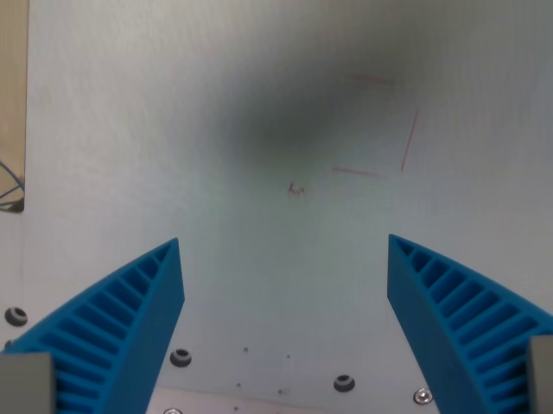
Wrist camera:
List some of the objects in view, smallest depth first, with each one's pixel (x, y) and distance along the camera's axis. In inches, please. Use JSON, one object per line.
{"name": "wooden board", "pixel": [10, 90], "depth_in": 14.1}
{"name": "black rubber grommet", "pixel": [15, 316], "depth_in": 16.5}
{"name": "black rubber grommet", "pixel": [179, 358], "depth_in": 16.9}
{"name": "black rubber grommet", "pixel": [343, 383], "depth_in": 17.2}
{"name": "silver metal screw", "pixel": [422, 396], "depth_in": 17.4}

